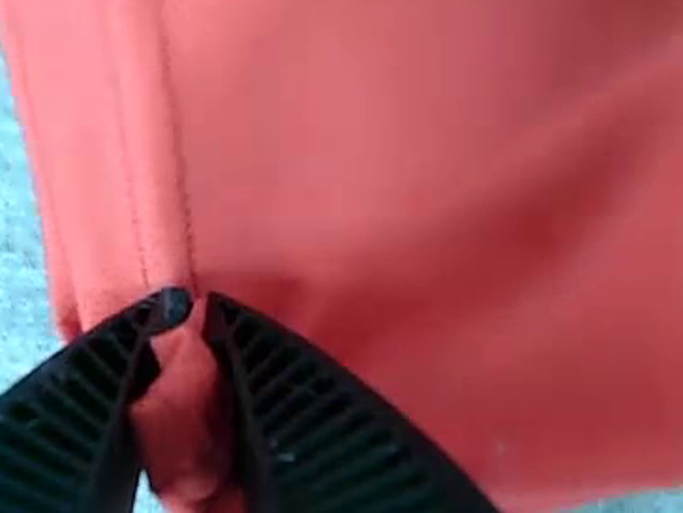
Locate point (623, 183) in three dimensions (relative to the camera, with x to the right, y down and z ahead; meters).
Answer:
(0.047, -0.013, 0.150)

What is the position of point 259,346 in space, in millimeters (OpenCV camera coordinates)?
(-11, 13, 120)

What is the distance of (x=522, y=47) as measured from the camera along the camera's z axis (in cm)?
13.0

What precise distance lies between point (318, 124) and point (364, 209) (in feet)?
0.06

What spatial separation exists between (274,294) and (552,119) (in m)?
0.06

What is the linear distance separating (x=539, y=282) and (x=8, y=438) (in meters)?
0.10

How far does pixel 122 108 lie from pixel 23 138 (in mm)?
28

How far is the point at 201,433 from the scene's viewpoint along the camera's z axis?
0.12m

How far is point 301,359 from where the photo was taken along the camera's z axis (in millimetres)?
113

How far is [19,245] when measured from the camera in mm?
159

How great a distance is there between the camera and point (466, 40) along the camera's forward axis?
0.419 ft

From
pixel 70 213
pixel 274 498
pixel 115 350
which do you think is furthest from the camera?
pixel 70 213

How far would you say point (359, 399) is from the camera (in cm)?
10.6

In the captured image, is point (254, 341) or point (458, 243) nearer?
point (254, 341)

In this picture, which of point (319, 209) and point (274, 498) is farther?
point (319, 209)

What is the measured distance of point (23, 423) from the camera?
0.318ft

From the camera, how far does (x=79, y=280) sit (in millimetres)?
143

